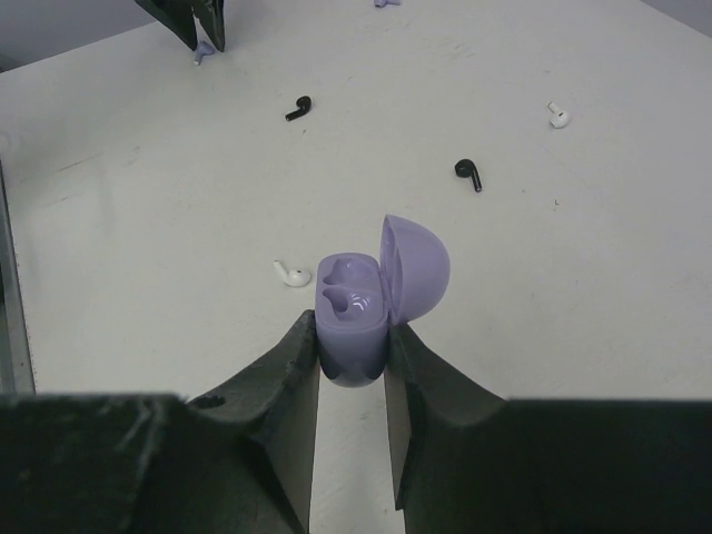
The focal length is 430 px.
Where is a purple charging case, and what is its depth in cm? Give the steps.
Location: (364, 297)
Opposite edges: (319, 357), (423, 227)
Size in the image = √((423 − 319)² + (357 − 227)²) = 166 px
Physical size ≈ 5.0 cm
Distance from the camera = focal length × physical size ÷ size in the image = 430 × 5.0 ÷ 166 = 13.0 cm
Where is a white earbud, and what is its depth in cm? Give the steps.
Location: (297, 277)
Opposite edges: (276, 270), (308, 282)
Size in the image = √((308 − 276)² + (282 − 270)²) = 34 px
Physical size ≈ 2.7 cm
Distance from the camera = focal length × physical size ÷ size in the image = 430 × 2.7 ÷ 34 = 34.1 cm
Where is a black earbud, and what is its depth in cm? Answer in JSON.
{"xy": [303, 102], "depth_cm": 42.4}
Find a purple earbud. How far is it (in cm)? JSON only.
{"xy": [204, 49], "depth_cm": 49.4}
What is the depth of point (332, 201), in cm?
36.8
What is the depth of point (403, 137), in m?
0.403
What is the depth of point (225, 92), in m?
0.455
